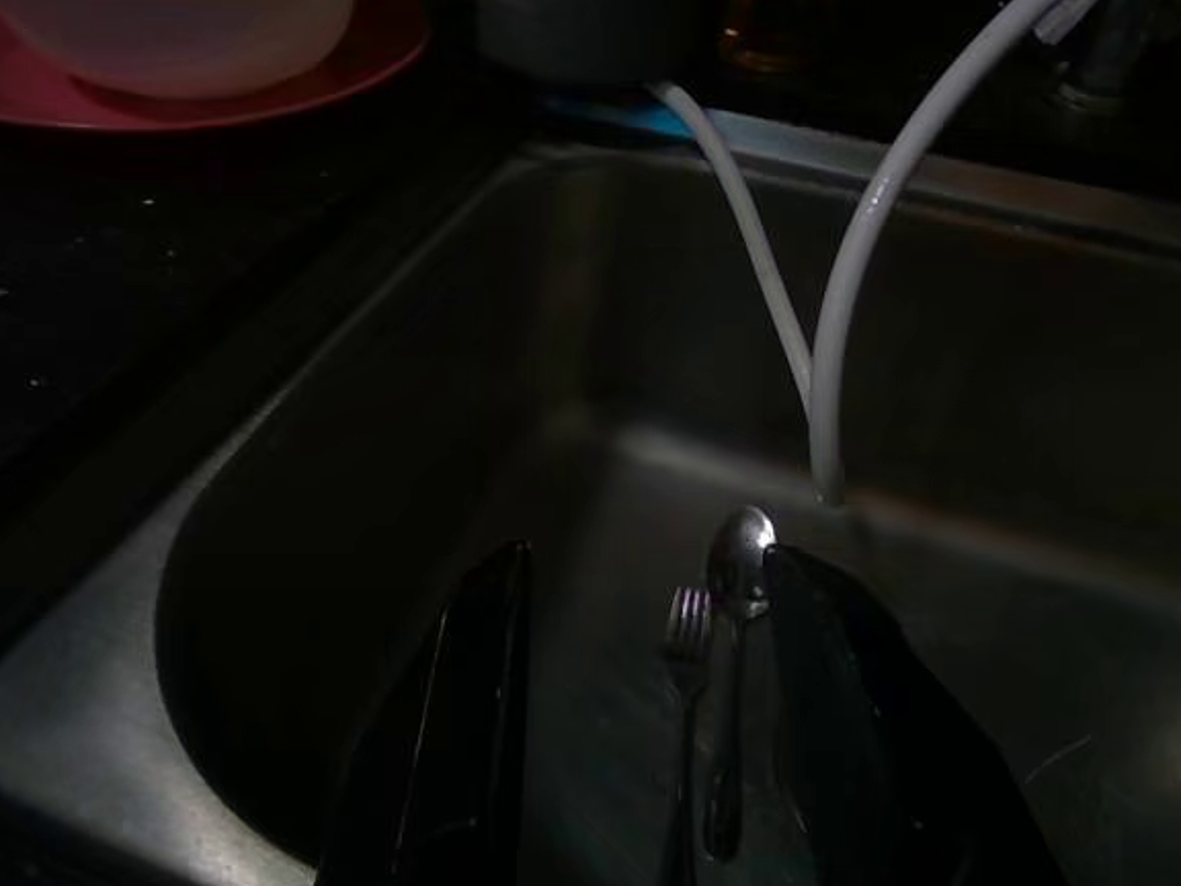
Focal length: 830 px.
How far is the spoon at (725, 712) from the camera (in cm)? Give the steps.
True span ≈ 19.2 cm
Endpoints: (712, 855), (745, 508)
Span in the image = √((745 − 712)² + (855 − 508)²) = 349 px
Depth = focal length × true span / span in the image = 830 × 19.2 / 349 = 45.7 cm
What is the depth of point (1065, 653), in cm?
45.2
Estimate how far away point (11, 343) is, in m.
0.226
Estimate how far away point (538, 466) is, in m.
0.485
